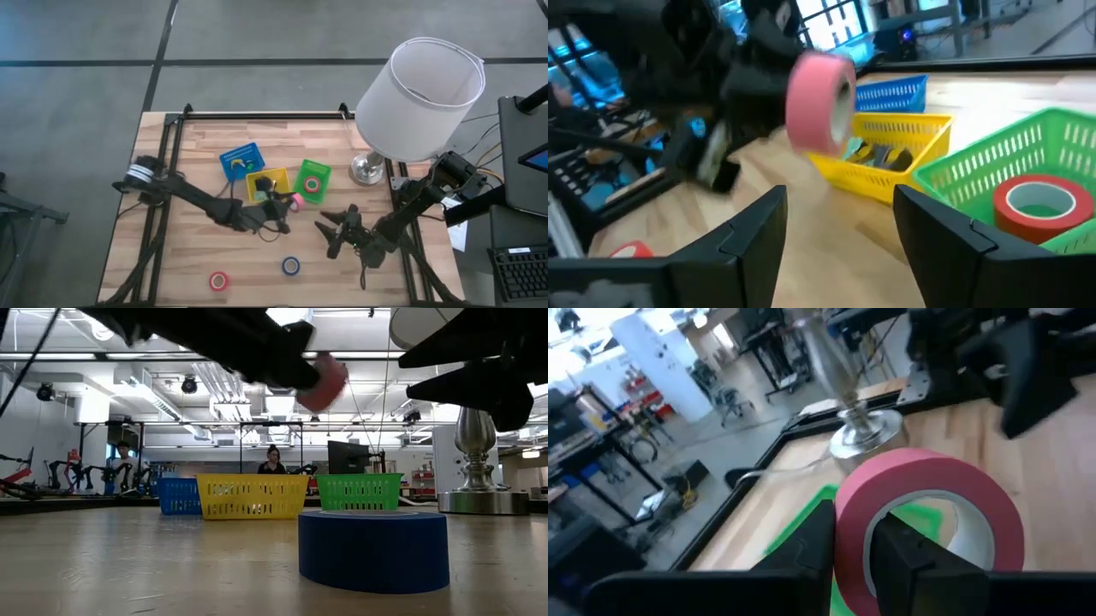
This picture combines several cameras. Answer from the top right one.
camera to the red tape roll @ (1037, 205) distance pls
(in centimetres) Round it. Just the number.

23

Side of the red tape roll @ (1037, 205) with respect to the end effector: left or right?

right

